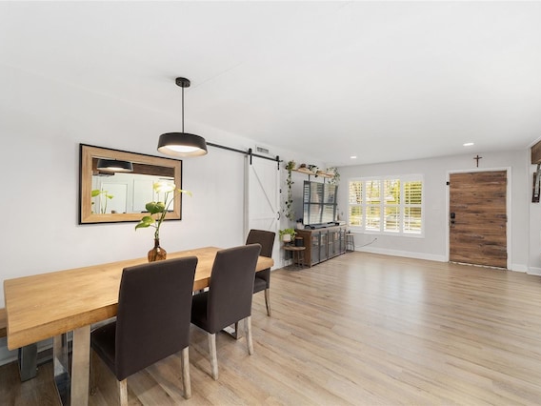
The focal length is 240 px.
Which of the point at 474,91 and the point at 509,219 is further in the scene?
the point at 509,219

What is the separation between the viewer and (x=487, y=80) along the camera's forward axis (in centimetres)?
227

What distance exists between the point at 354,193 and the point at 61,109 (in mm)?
6718

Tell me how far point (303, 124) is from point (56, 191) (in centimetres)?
300

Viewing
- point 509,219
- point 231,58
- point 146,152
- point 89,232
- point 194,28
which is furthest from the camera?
point 509,219

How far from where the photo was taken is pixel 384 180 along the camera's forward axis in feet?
22.1

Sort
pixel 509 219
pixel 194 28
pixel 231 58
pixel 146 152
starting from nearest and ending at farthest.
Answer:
pixel 194 28 → pixel 231 58 → pixel 146 152 → pixel 509 219

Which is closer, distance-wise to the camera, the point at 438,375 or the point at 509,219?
the point at 438,375

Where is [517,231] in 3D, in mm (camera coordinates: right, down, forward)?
(5107, 584, 5161)

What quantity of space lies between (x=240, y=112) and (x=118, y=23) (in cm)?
167

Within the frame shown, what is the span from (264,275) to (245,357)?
3.07 ft

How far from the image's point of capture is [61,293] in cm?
156

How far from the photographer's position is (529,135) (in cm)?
410

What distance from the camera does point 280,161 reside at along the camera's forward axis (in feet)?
16.8

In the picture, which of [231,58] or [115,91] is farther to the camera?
[115,91]

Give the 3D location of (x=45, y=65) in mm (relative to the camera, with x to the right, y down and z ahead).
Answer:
(-1914, -1168, 2021)

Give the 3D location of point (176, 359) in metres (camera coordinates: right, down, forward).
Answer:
(-0.84, 1.40, 2.15)

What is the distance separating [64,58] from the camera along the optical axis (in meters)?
1.93

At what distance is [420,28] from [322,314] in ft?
9.46

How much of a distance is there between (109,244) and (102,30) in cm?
198

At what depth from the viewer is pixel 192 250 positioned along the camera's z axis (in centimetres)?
310

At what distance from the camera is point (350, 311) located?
3.11 meters

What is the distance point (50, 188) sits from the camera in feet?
7.29
